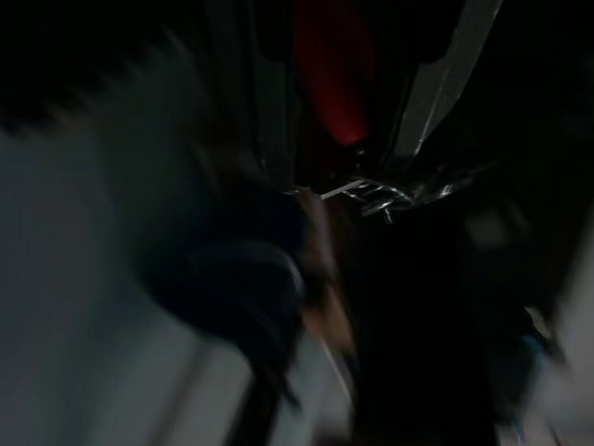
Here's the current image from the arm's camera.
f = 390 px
What's the depth of the surface at [189, 255] in this frame?
A. 185.4 centimeters B. 379.5 centimeters C. 90.6 centimeters
C.
Quick sanity check: the surface at [118, 343] more than 40 centimeters out from the camera?
A. No B. Yes
B.
If you stretched a string from the surface at [202, 135] straight to the surface at [278, 296], how long would it be?
A. 78.6 centimeters B. 40.3 centimeters
B.
Find the distance between the surface at [278, 296] and the camera.
A. 89.4 centimeters B. 57.2 centimeters
A.
Measure the surface at [163, 189] to the surface at [148, 214], straight line.
A. 3.3 centimeters B. 1.7 centimeters C. 6.4 centimeters
C.
